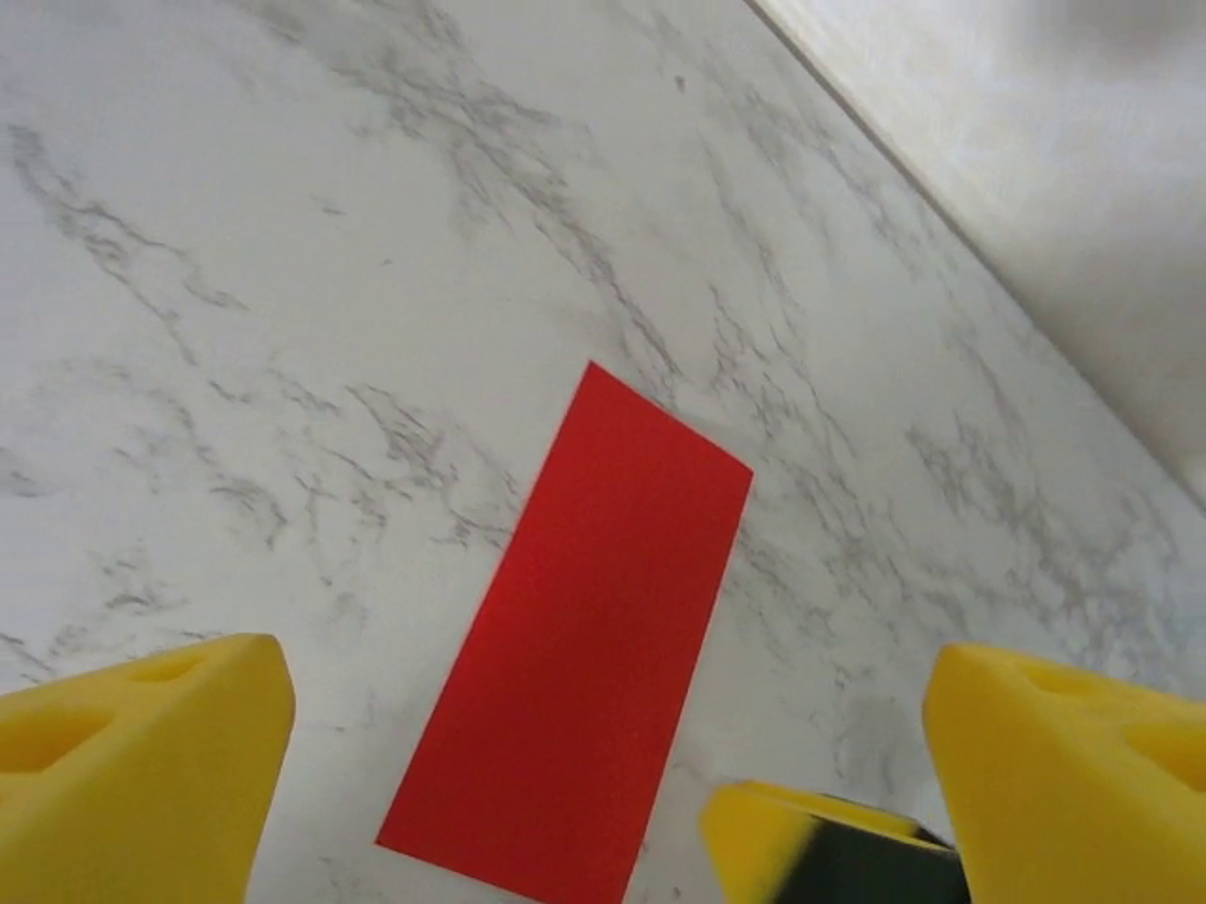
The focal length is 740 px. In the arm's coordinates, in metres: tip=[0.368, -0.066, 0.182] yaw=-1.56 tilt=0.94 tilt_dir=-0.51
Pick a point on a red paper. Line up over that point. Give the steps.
Red paper: at (530, 786)
Going straight down, the gripper lands at: (308, 653)
Gap right in the image ≈ 0.081 m
Gap up in the image ≈ -0.046 m
Image right, in the arm's axes = (cos(yaw), sin(yaw)) = (cos(-1.56), sin(-1.56)) = (0.011, -1.000)
Image up, in the arm's axes = (-sin(yaw), cos(yaw)) = (1.000, 0.011)
Move = gap right × image right + gap up × image up = 0.081 × (0.011, -1.000) + (-0.046) × (1.000, 0.011) = (-0.045, -0.082) m
New position = tip + move = (0.368, -0.066) + (-0.045, -0.082) = (0.323, -0.148) m
Length of the move = √((-0.045)² + (-0.082)²) = 0.094 m
Lined up before moving (within 0.02 m)? 0.094 ≥ 0.02, so no
